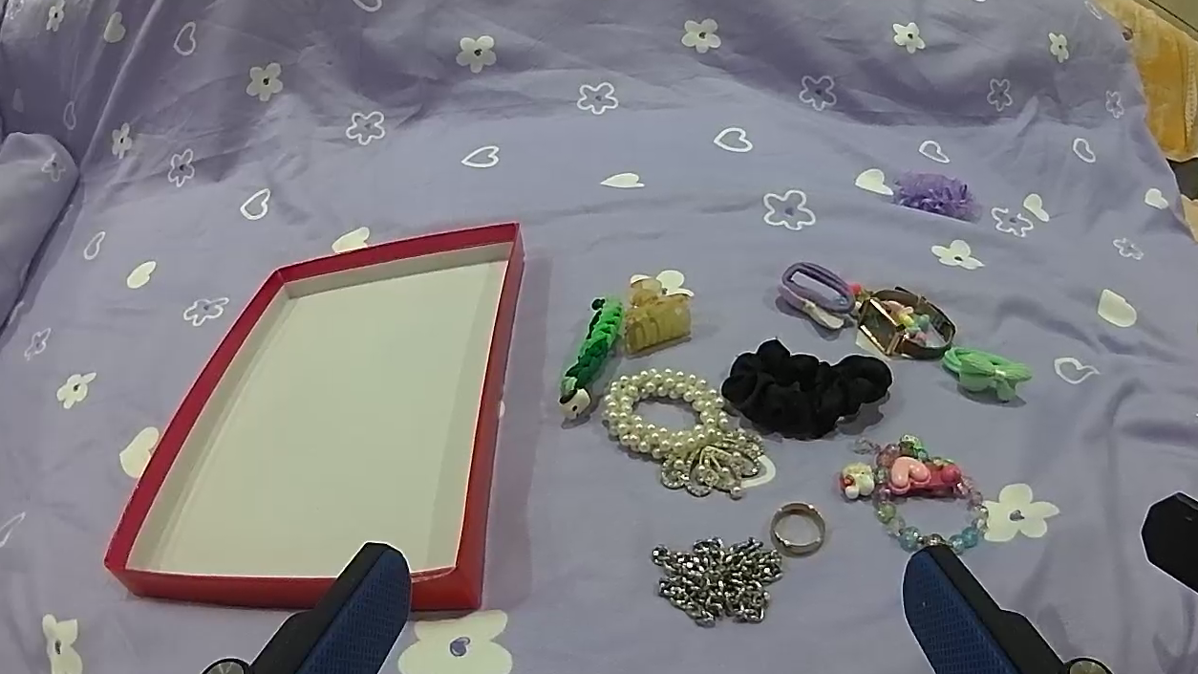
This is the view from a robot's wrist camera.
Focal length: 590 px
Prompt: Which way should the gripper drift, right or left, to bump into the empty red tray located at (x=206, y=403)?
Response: left

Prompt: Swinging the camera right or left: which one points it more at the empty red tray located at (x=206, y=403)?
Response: left

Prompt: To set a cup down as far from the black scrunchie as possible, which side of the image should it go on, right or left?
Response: left

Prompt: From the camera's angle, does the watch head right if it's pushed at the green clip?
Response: no

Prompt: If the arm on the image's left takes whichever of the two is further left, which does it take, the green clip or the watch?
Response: the green clip

